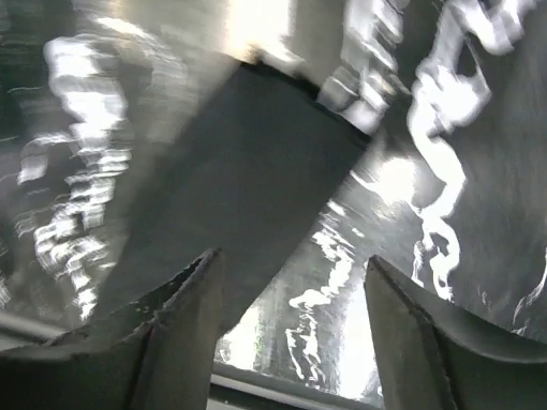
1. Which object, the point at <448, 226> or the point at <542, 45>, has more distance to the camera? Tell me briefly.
It's the point at <448, 226>.
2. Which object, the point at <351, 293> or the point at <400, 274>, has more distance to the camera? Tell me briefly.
It's the point at <351, 293>.
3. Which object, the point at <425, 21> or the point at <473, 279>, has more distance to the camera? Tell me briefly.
It's the point at <473, 279>.
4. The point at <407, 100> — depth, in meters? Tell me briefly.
Around 0.172m.
